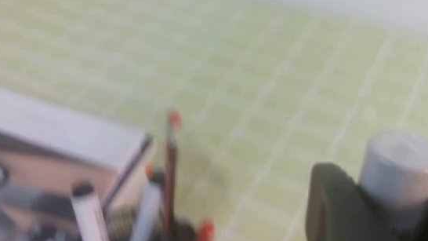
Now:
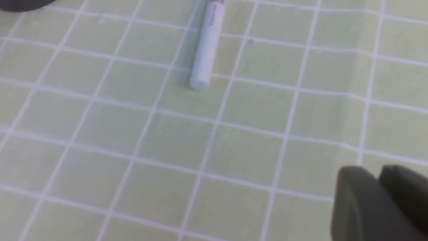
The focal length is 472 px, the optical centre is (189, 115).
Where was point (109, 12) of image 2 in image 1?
out of view
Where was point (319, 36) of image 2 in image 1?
out of view
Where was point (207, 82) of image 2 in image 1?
out of view
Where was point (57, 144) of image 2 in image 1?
out of view
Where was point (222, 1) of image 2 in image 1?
out of view
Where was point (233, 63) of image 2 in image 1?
out of view
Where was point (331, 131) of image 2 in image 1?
out of view
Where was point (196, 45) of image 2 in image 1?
out of view
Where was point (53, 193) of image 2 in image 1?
out of view
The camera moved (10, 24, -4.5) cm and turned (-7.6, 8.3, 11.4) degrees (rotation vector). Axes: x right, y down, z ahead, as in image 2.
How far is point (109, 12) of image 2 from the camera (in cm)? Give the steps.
Match in image 1: out of view, so can't triangulate
Depth ≈ 40.0 cm
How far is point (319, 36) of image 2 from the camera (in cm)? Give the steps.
Match in image 1: out of view, so can't triangulate
Depth ≈ 36.0 cm
